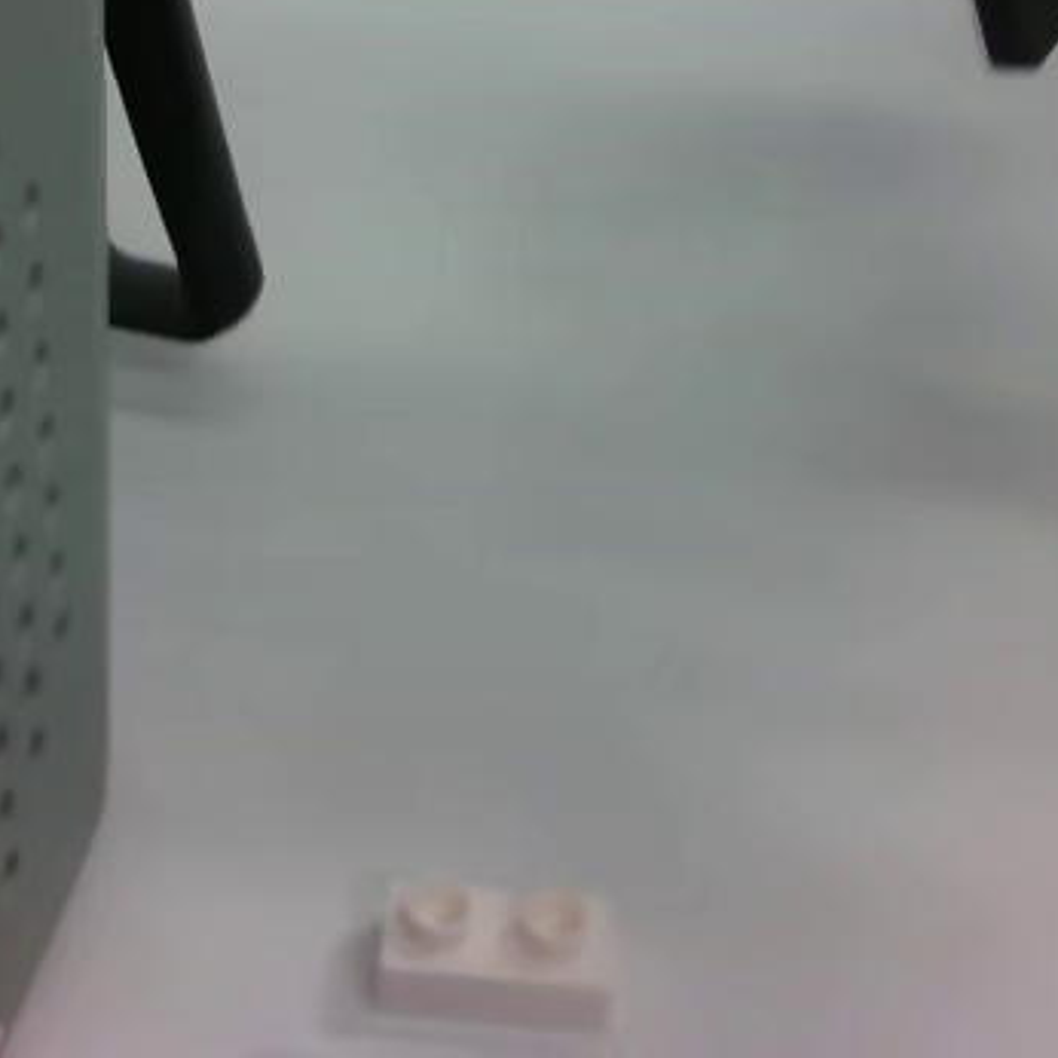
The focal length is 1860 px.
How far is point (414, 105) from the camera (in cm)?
49.1
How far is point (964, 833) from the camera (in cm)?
28.2
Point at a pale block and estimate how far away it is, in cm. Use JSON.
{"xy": [499, 949], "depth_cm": 25.3}
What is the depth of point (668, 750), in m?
0.295
